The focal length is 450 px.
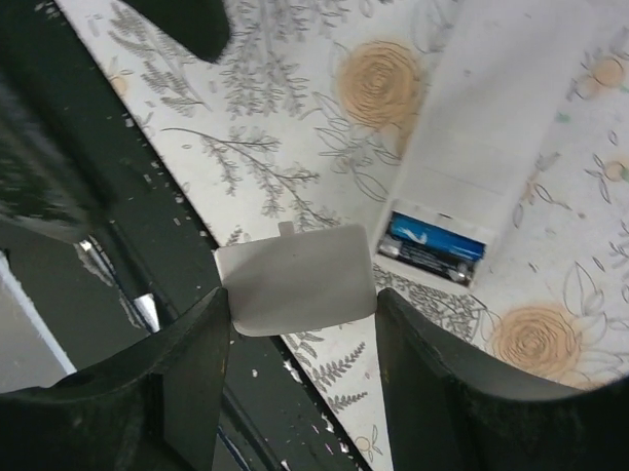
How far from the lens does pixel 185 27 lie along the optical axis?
123 millimetres

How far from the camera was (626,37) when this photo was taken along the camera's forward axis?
19.1cm

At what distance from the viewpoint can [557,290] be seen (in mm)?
212

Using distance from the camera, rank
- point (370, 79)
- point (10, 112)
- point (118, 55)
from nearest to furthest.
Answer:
point (10, 112), point (370, 79), point (118, 55)

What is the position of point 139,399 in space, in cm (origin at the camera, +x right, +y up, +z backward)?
(-2.5, -2.4, -6.3)

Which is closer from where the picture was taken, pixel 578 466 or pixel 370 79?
pixel 578 466

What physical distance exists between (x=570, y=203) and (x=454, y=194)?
0.186 ft

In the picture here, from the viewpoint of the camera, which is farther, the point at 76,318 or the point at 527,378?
the point at 76,318

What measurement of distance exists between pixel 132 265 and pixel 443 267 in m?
0.169

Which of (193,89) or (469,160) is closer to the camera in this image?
(469,160)

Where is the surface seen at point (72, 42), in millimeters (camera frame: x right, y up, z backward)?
(-131, 104, -237)

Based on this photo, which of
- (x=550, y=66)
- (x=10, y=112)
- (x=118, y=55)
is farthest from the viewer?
(x=118, y=55)

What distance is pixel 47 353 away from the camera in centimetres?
26.8

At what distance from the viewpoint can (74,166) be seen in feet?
0.235

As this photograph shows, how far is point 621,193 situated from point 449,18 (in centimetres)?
11.0

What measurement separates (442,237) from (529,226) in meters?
0.044

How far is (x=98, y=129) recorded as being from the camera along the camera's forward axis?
242 mm

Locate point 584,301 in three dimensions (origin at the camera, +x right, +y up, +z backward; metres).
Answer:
(0.127, -0.031, -0.210)

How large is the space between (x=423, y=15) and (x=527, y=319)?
0.497 feet

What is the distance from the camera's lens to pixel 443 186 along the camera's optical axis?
0.646ft

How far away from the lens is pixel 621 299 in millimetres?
207

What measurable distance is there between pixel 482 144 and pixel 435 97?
0.093 ft

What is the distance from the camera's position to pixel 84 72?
0.781ft
